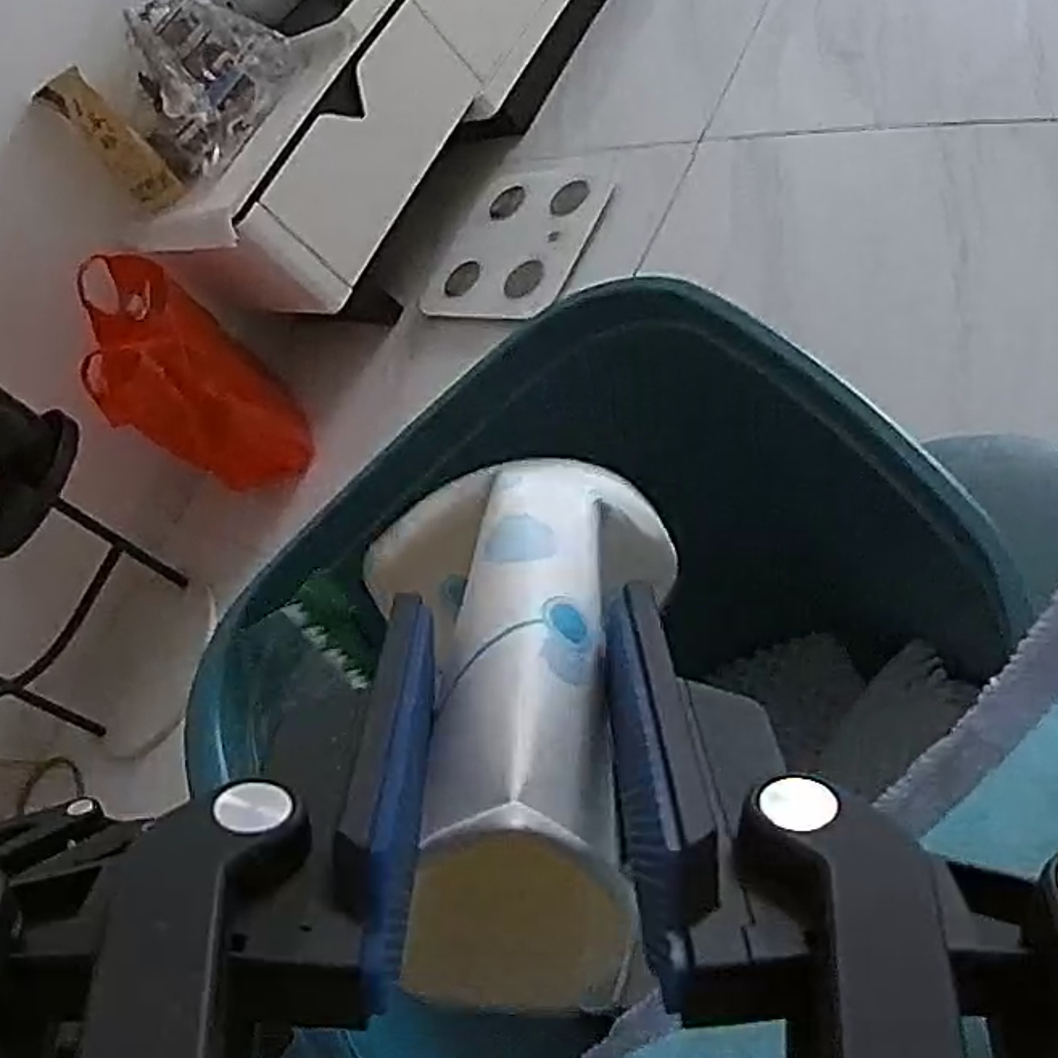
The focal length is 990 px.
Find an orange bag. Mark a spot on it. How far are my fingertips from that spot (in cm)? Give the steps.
Where the fingertips would meet: pixel (518, 655), depth ≈ 12.9 cm
Orange bag: pixel (166, 374), depth ≈ 140.2 cm
Ahead = object depth − fingertip depth = 140.2 − 12.9 = 127.3 cm
Right of the fingertips ≈ -50.6 cm
Down from the fingertips ≈ -4.8 cm
Total distance = √(ahead² + right² + down²) = √(127.3² + (-50.6)² + (-4.8)²) = 137.1 cm
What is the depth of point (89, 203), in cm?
155.2
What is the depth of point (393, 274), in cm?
167.2
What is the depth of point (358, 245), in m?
1.502
